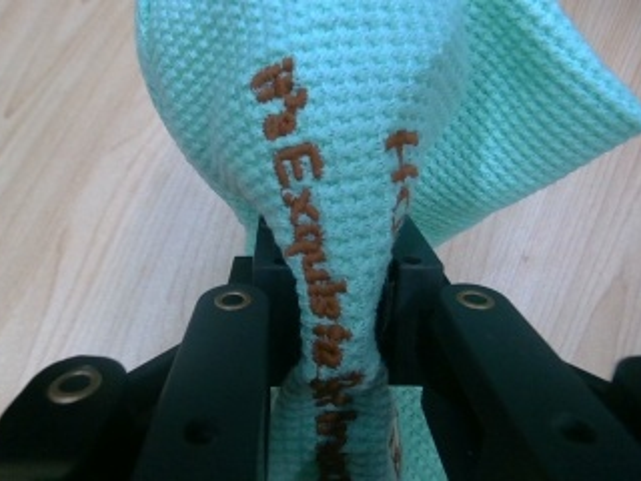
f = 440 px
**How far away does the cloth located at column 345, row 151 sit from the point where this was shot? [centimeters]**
About 7.6 centimeters

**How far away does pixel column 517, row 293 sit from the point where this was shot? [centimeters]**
About 18.6 centimeters

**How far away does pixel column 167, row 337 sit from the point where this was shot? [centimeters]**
About 18.5 centimeters

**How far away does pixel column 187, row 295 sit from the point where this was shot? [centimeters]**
About 18.9 centimeters

